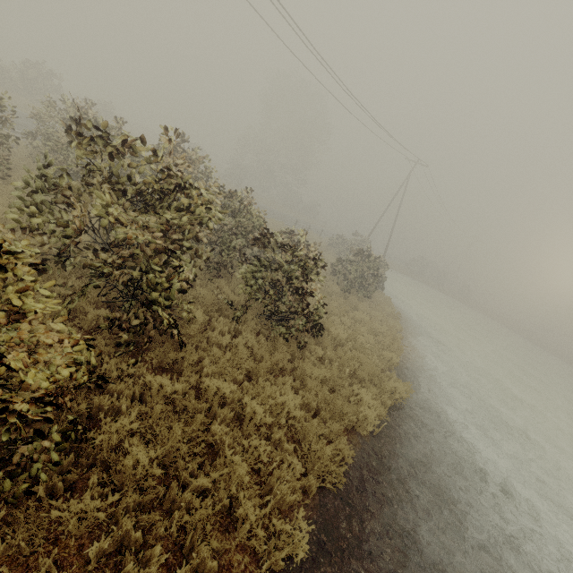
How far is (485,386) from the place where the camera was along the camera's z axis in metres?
14.7

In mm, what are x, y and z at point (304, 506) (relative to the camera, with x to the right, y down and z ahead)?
(287, 3440, 4484)

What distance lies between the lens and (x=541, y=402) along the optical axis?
57.1ft

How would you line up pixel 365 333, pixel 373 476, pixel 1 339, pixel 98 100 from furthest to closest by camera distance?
pixel 98 100 > pixel 365 333 > pixel 373 476 > pixel 1 339

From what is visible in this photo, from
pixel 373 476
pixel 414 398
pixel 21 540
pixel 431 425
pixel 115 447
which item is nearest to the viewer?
pixel 21 540

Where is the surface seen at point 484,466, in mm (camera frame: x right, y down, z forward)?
(5554, 5027, 8023)

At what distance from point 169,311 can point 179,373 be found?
5.16 feet

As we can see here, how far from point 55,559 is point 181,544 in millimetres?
1223

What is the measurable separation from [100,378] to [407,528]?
5615 mm

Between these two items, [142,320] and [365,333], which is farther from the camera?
[365,333]

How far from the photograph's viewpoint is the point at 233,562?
3.45 metres

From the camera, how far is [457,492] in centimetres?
648

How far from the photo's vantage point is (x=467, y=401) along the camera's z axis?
11.6m

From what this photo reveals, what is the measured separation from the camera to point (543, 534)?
6.66 metres

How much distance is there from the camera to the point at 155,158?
14.8 ft

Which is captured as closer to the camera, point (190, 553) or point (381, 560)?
point (190, 553)

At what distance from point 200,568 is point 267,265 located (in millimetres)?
6096

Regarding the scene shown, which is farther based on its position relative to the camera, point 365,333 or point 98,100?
point 98,100

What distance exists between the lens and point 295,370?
23.7ft

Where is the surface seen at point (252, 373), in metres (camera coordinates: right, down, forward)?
(-0.77, 1.96, 6.43)
